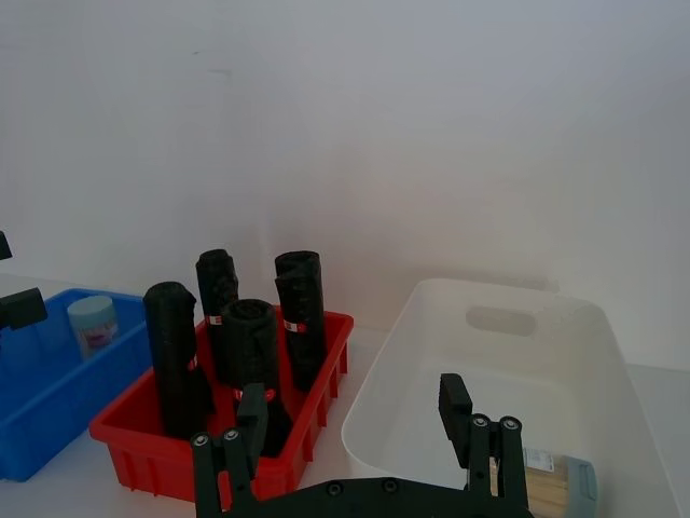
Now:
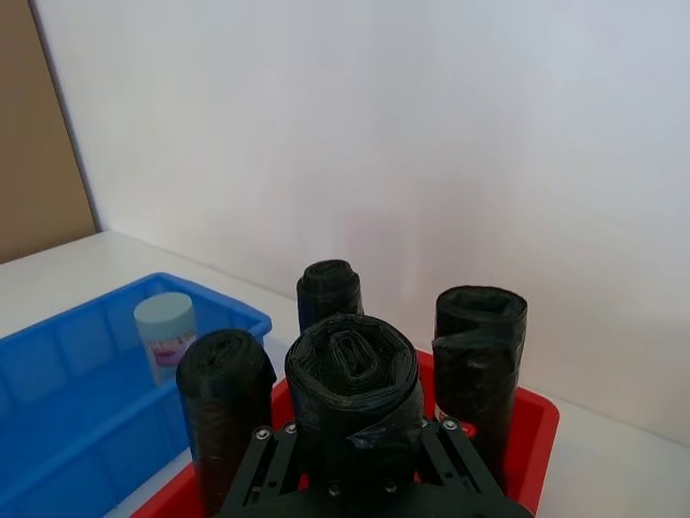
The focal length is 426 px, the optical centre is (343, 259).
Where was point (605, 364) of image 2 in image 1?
[386, 300]
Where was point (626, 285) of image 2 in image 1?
[386, 251]
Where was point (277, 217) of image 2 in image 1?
[164, 239]
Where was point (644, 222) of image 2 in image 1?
[387, 215]
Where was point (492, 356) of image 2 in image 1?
[305, 282]
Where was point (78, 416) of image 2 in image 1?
[24, 397]
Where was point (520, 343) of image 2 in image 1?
[317, 274]
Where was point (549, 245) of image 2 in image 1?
[345, 234]
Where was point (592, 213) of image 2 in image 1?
[362, 212]
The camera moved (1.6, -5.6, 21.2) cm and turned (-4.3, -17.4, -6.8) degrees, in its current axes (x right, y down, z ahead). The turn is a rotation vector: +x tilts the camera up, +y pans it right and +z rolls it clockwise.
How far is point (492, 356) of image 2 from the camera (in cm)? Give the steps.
In image 1: (305, 282)
Lens distortion: small
Corrected for the turn = (305, 282) rotated by (4.3, 17.4, 6.8) degrees = (435, 253)
Disparity in y = 253 - 356 = -103 px
Pixels from centre = 253 - 259 = -6 px
Depth = (focal length × move down - pixels from centre × move ahead) / disparity = (426 × (-5.6) - (-6) × 21.2) / (-103) = (-2385.6 - (-127.2)) / (-103) = -2258.4 / (-103) = 21.9 cm
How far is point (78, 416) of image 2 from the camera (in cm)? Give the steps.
In image 1: (24, 397)
Lens distortion: small
Corrected for the turn = (24, 397) rotated by (4.3, 17.4, 6.8) degrees = (187, 319)
Disparity in x = 187 - 78 = 109 px
Pixels from centre = 187 - 343 = -156 px
Depth = (focal length × move right - pixels from centre × move ahead) / disparity = (426 × 1.6 - (-156) × 21.2) / 109 = (681.6 - (-3307.2)) / 109 = 3988.8 / 109 = 36.6 cm
